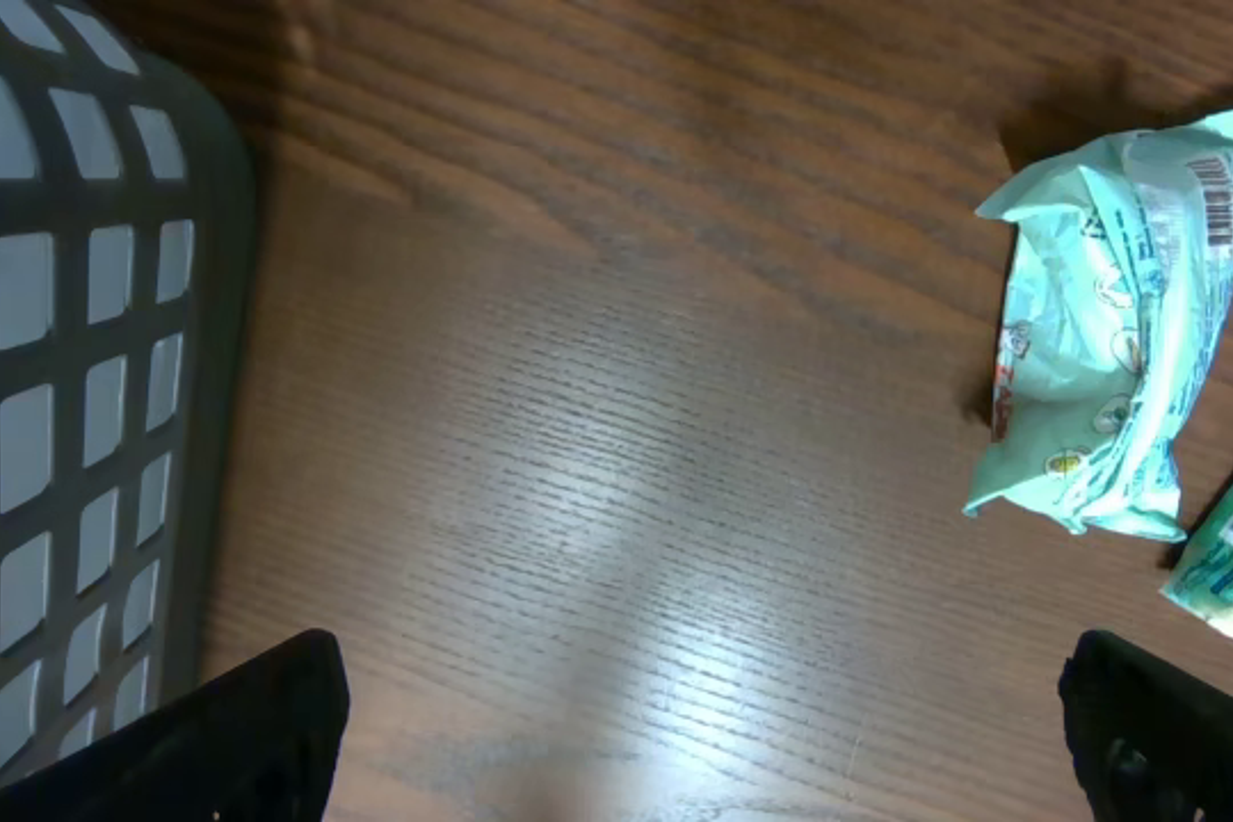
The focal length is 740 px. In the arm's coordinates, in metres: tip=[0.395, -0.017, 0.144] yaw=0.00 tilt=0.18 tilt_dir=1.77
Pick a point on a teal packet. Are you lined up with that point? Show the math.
Teal packet: pixel (1129, 208)
Spot straight below the gripper: (715, 387)
Gap right in the picture ≈ 0.103 m
Gap up in the picture ≈ 0.058 m
Picture right, in the arm's axes = (cos(yaw), sin(yaw)) = (cos(0.00), sin(0.00)) = (1.000, 0.000)
Picture up, in the arm's axes = (-sin(yaw), cos(yaw)) = (0.000, 1.000)
Move = gap right × picture right + gap up × picture up = 0.103 × (1.000, 0.000) + 0.058 × (0.000, 1.000) = (0.103, 0.058) m
New position = tip + move = (0.395, -0.017) + (0.103, 0.058) = (0.498, 0.041) m
Distance to move = √(0.103² + 0.058²) = 0.118 m
Lined up (within 0.02 m)? 0.118 ≥ 0.02, so no
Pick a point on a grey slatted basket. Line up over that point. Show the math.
Grey slatted basket: pixel (108, 179)
Spot straight below the gripper: (715, 387)
Gap right in the picture ≈ -0.130 m
Gap up in the picture ≈ 0.063 m
Picture right, in the arm's axes = (cos(yaw), sin(yaw)) = (cos(0.00), sin(0.00)) = (1.000, 0.000)
Picture up, in the arm's axes = (-sin(yaw), cos(yaw)) = (0.000, 1.000)
Move = gap right × picture right + gap up × picture up = -0.130 × (1.000, 0.000) + 0.063 × (0.000, 1.000) = (-0.130, 0.063) m
New position = tip + move = (0.395, -0.017) + (-0.130, 0.063) = (0.265, 0.046) m
Distance to move = √((-0.130)² + 0.063²) = 0.144 m
Already lined up (within 0.02 m)? 0.144 ≥ 0.02, so no
